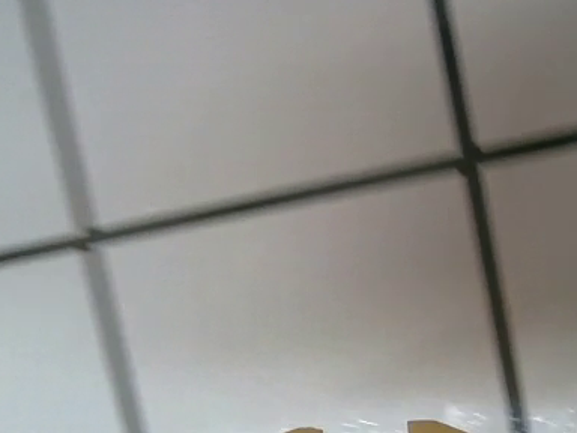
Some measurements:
### Compared with pixel <72, 221>, is pixel <573, 340> closer to the camera?
yes

### I'd like the distance from the camera to pixel <456, 3>. Tell me briefly.
Depth: 12.5 cm.

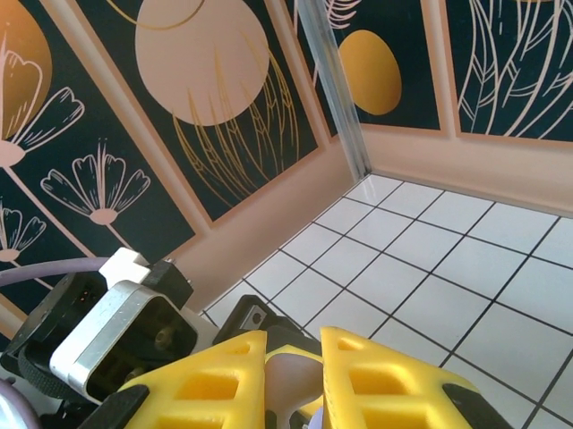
### Compared with pixel <265, 295>, is pixel <97, 80> closer to the camera?
yes

### I'd like the distance from the camera to pixel <250, 162>. Tell me briefly.
Depth: 75.2 cm.

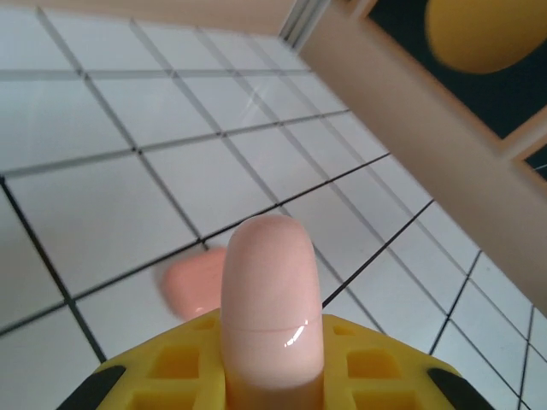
### Compared with pixel <227, 149>, is pixel <491, 147> closer to the camera?
no

### I'd like the distance from the camera to pixel <423, 112>. Tell me briefly.
Depth: 57.2 cm.

